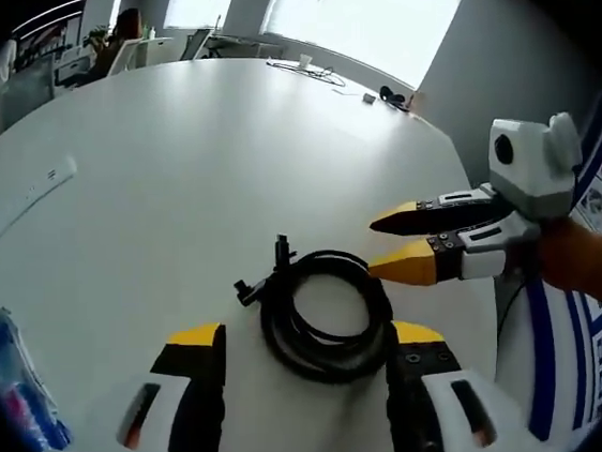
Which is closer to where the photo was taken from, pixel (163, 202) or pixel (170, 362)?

pixel (170, 362)

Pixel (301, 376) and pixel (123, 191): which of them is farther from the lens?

pixel (123, 191)

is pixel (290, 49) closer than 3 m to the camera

Yes.

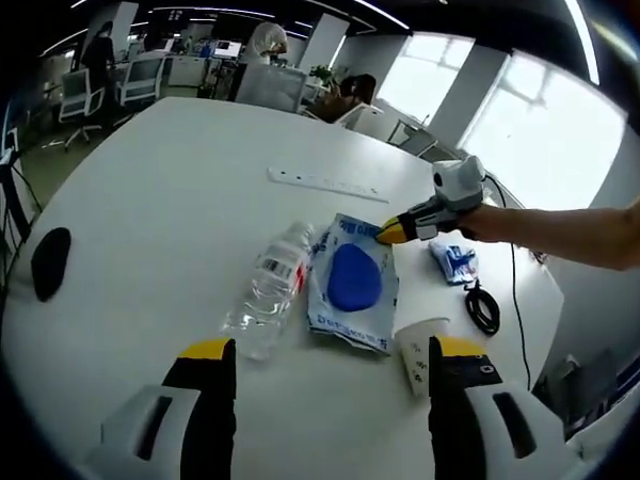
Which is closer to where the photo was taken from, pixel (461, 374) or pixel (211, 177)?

pixel (461, 374)

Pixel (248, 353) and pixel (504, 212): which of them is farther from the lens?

pixel (504, 212)

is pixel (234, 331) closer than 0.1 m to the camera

No.

